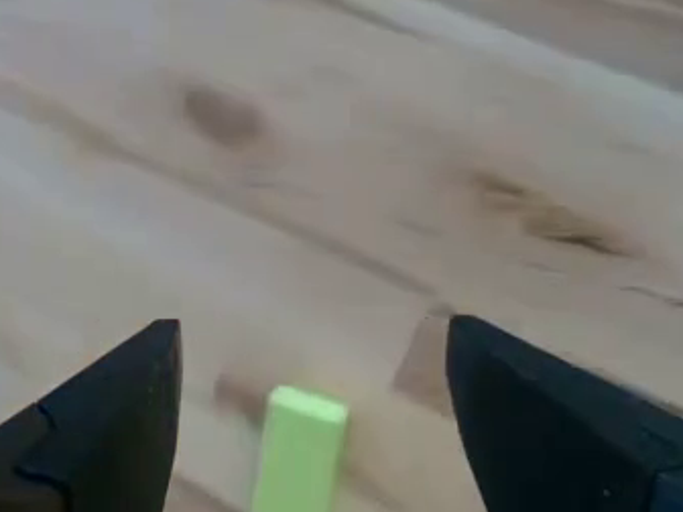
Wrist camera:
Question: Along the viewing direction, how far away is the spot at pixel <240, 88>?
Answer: Approx. 243 mm

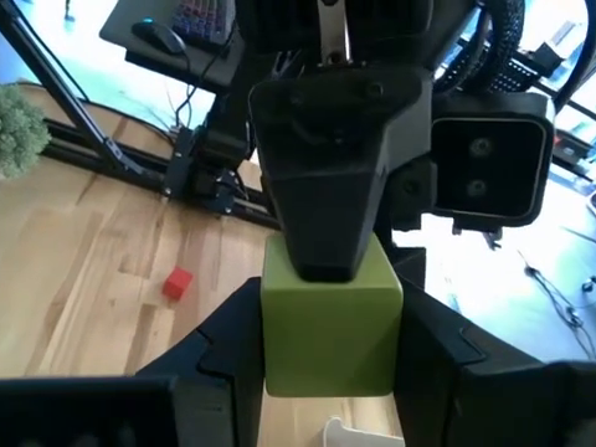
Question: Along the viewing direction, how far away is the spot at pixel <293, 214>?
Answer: Approx. 100 mm

